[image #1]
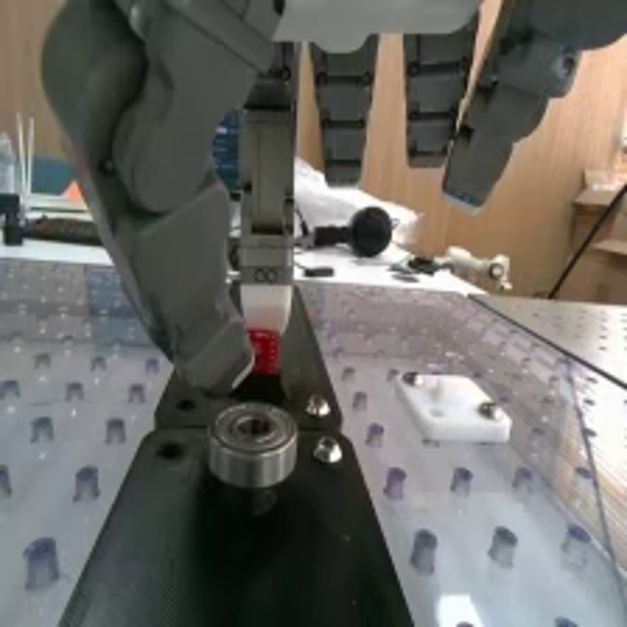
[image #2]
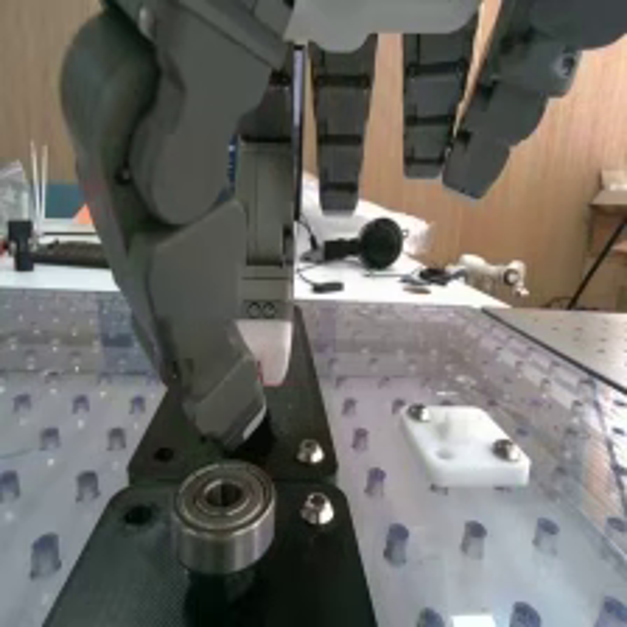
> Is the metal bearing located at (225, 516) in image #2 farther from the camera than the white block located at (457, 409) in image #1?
No
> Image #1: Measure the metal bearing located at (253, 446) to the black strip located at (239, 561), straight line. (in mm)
19
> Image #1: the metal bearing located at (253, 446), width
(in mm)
22
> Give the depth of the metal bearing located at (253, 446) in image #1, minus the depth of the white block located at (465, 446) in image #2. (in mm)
-52
